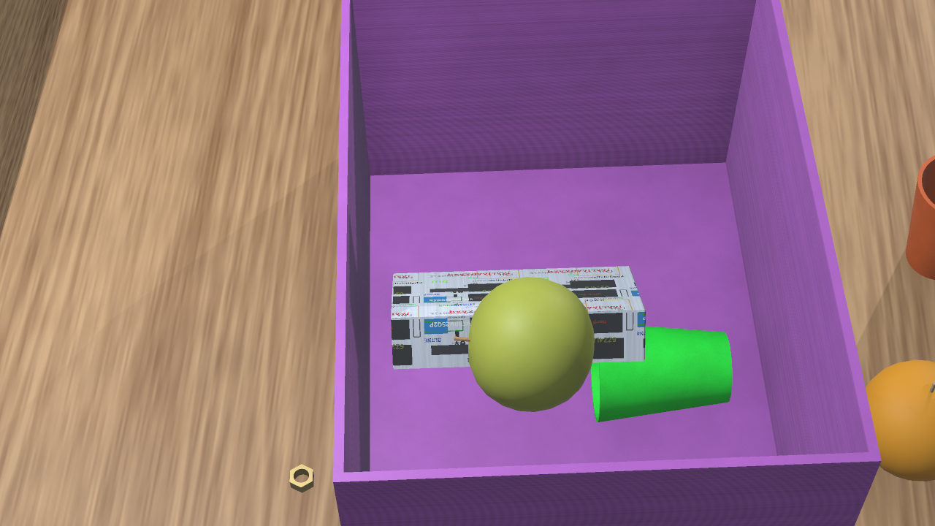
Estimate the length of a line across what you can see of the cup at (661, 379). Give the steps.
Real size ≈ 6.0 cm
Opposite edges: (653, 327), (667, 411)
Size in pixels = √((667 − 653)² + (411 − 327)²) = 85 px
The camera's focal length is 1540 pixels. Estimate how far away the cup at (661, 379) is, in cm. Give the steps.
Distance from the camera = focal length × real size / size in pixels = 1540 × 6.0 / 85 = 108.7 cm
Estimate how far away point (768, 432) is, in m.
1.10
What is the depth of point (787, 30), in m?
1.34
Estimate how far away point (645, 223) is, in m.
1.22
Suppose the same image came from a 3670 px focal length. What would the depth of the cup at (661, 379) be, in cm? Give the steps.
Distance from the camera = focal length × real size / size in pixels = 3670 × 6.0 / 85 = 259.1 cm
